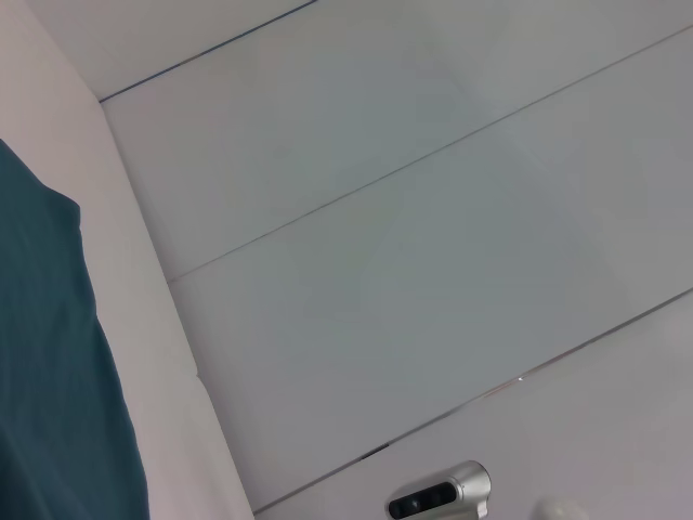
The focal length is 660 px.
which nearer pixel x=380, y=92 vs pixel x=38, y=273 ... Pixel x=38, y=273
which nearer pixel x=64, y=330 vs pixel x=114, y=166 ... Pixel x=64, y=330
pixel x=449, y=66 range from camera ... 114cm
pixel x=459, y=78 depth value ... 113cm
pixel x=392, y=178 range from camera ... 108cm
